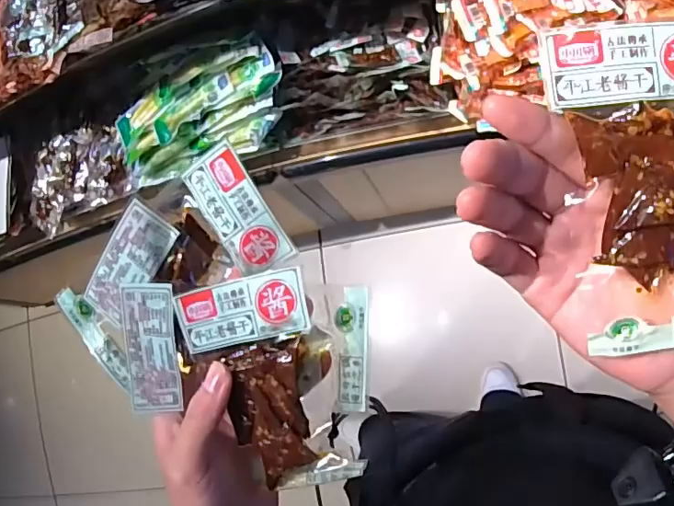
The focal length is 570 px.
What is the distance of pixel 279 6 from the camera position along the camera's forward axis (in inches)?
37.07

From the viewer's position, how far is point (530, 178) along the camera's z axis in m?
0.215

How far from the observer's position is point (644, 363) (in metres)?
0.224

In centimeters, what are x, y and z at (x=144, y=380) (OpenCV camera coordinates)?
(-11.6, 6.6, 30.9)

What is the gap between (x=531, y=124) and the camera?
0.205 metres

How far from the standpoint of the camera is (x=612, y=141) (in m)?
0.199

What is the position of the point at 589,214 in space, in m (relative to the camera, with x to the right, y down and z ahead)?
(0.108, -0.018, 0.229)

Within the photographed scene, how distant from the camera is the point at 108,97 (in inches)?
40.63

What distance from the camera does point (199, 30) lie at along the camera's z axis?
91.3 cm

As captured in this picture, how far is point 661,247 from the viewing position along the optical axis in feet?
0.653

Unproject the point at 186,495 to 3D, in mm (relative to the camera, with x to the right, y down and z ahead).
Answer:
(-90, 122, 281)

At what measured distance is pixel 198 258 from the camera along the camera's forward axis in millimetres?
303
